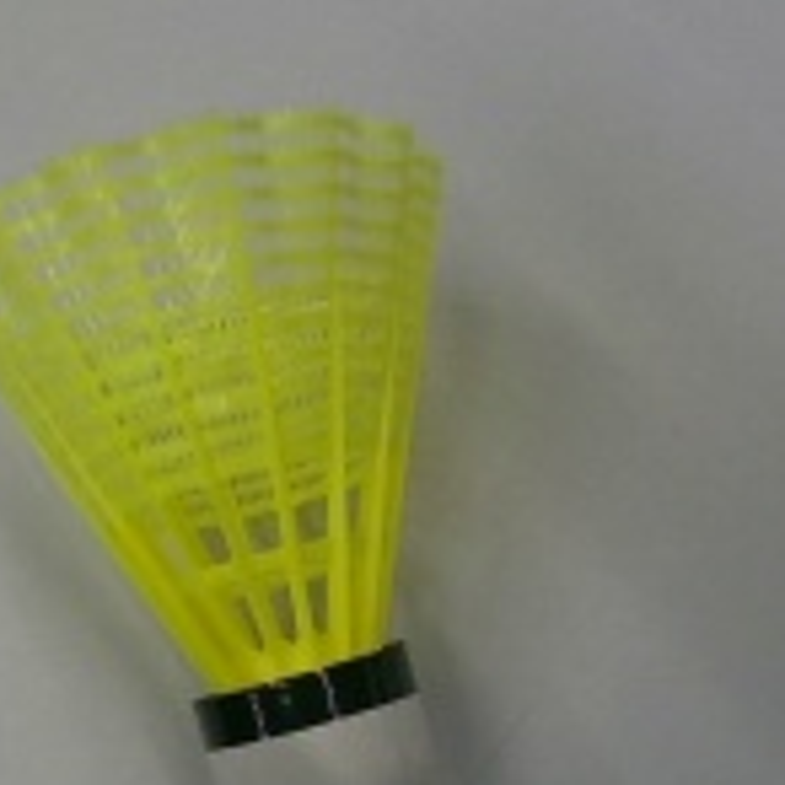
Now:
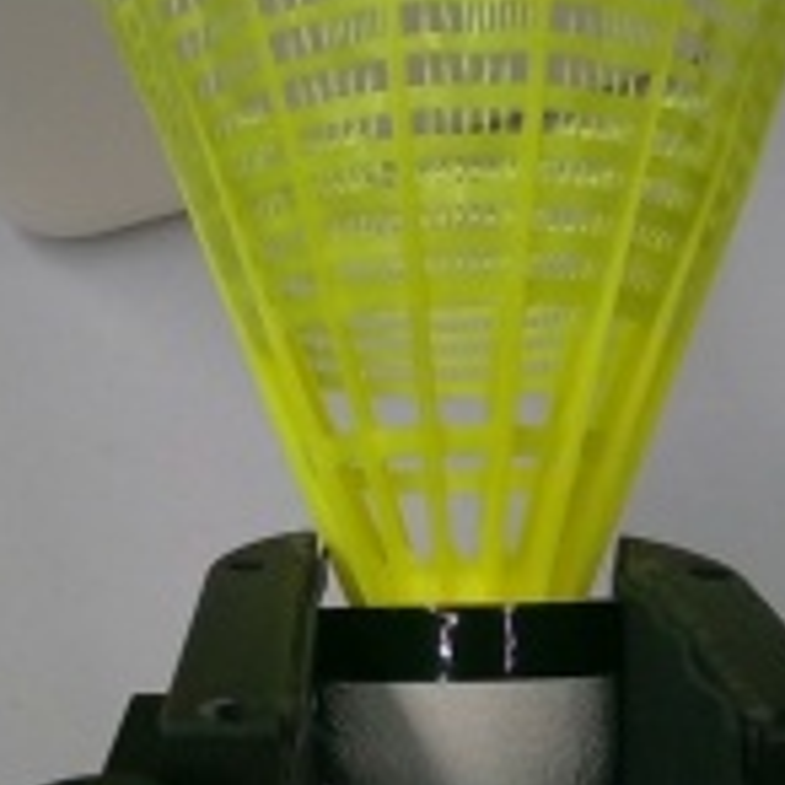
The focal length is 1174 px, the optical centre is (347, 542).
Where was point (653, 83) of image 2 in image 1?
moved
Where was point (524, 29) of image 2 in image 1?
moved
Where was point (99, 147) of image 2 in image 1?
out of view
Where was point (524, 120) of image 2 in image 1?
moved
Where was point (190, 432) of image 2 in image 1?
out of view
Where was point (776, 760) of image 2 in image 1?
on the gripper
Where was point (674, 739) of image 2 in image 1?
on the gripper
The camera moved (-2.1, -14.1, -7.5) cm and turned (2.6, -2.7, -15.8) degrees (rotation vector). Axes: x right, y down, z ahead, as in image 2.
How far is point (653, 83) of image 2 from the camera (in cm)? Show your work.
Match in image 1: it moved, so can't triangulate
Depth ≈ 8.3 cm
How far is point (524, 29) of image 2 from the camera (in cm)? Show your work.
Match in image 1: it moved, so can't triangulate
Depth ≈ 8.1 cm
